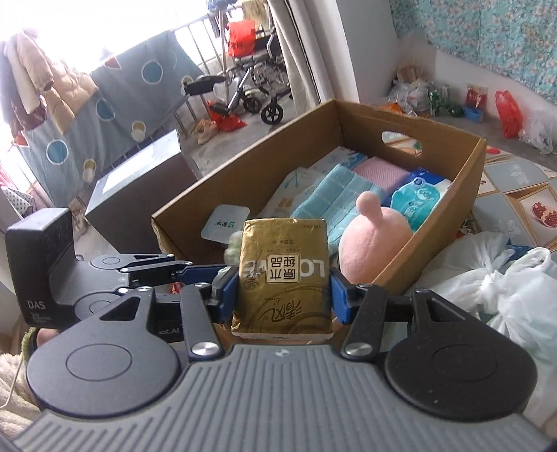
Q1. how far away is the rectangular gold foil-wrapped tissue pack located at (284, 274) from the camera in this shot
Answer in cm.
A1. About 12.0 centimeters.

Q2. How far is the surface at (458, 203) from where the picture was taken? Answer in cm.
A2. About 24.6 centimeters.

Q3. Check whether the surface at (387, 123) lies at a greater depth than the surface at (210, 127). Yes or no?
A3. No.

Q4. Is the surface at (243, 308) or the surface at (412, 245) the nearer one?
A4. The surface at (243, 308).

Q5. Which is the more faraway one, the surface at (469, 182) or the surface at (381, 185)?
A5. The surface at (381, 185).

